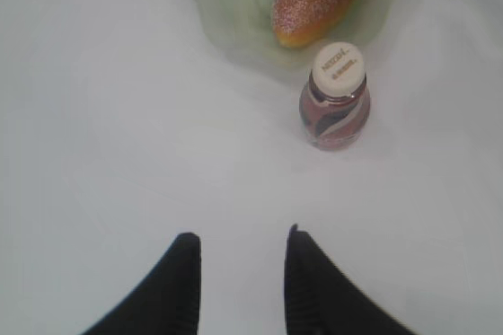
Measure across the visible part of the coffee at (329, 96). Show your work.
Actual span: about 5.0 cm
Endpoints: (300, 96), (369, 96)
Apparent span = 369 - 300 = 69 px
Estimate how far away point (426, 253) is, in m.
0.395
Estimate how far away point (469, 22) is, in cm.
42.0
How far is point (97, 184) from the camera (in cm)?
46.9
